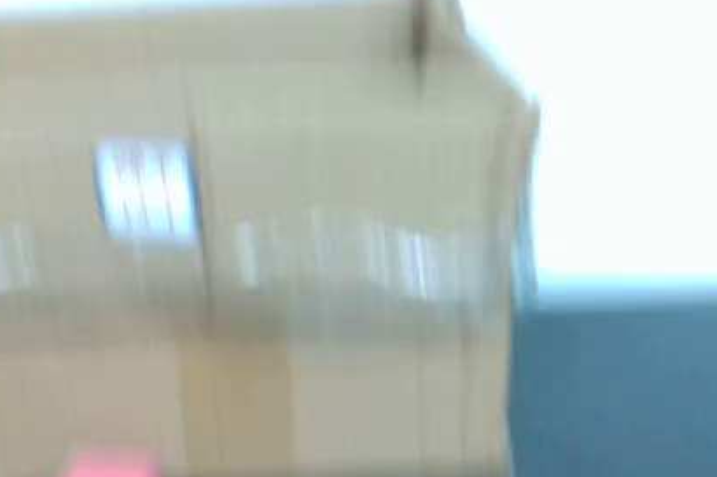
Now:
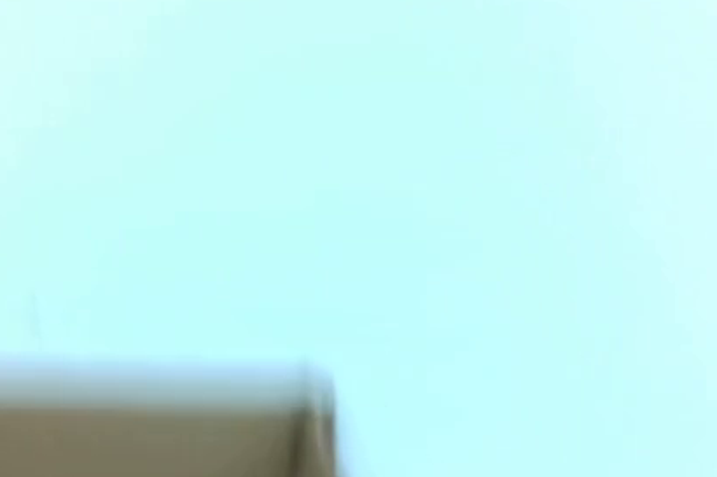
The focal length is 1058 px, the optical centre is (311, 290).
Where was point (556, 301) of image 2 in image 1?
out of view
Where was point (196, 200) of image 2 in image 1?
out of view
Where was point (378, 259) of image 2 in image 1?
out of view
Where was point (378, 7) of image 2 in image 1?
out of view
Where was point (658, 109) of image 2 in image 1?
out of view
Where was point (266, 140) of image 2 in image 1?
out of view
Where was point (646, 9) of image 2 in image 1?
out of view
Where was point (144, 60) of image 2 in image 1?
out of view
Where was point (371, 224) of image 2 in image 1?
out of view
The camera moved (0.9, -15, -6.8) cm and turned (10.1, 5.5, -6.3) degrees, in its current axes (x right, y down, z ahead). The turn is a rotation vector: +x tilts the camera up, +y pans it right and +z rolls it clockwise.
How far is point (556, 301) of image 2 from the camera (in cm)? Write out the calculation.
In image 1: out of view, so can't triangulate
Estimated depth ≈ 65.2 cm
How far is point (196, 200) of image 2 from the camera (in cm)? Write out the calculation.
In image 1: out of view, so can't triangulate
Estimated depth ≈ 63.4 cm
